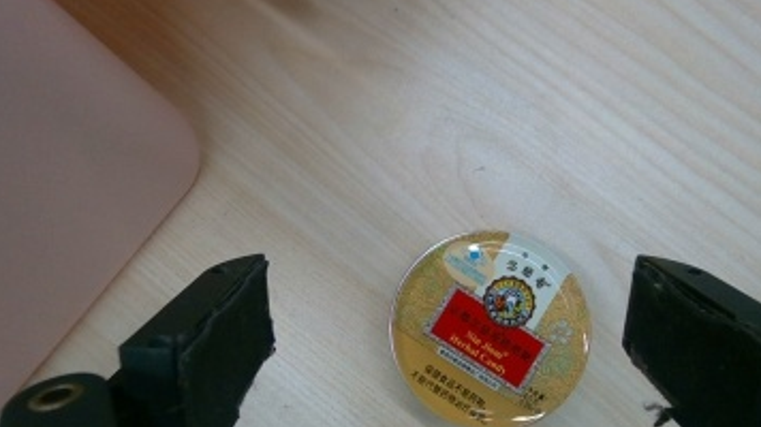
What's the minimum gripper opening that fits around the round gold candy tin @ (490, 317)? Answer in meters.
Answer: 0.069 m
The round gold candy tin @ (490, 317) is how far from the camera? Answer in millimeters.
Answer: 162 mm
